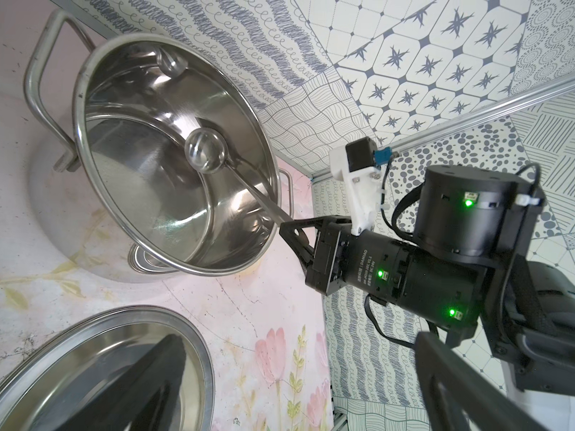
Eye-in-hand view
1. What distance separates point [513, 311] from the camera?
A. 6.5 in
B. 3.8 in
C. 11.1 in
A
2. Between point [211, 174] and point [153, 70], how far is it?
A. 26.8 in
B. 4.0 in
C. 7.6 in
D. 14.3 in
C
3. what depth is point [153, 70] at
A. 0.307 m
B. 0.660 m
A
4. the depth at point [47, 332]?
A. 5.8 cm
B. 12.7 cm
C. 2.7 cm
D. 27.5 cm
D
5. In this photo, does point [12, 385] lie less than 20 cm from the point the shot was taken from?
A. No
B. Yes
A
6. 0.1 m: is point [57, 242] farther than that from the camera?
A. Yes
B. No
A
